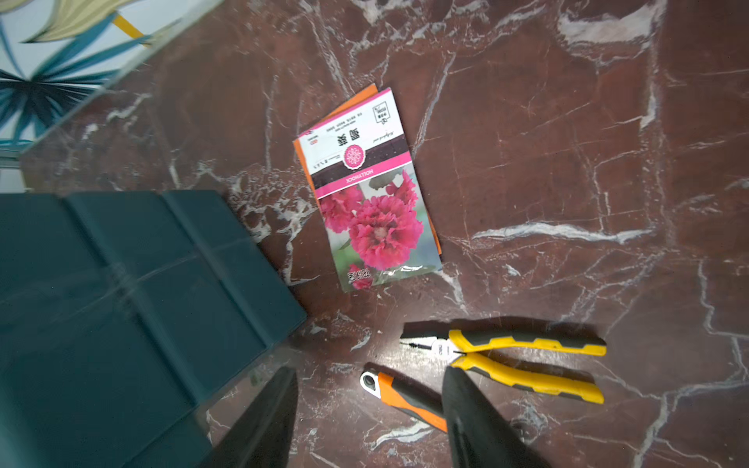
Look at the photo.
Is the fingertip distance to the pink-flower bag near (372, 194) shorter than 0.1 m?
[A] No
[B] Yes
[A]
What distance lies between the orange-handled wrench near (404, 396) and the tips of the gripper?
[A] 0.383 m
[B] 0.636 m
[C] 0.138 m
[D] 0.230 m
[D]
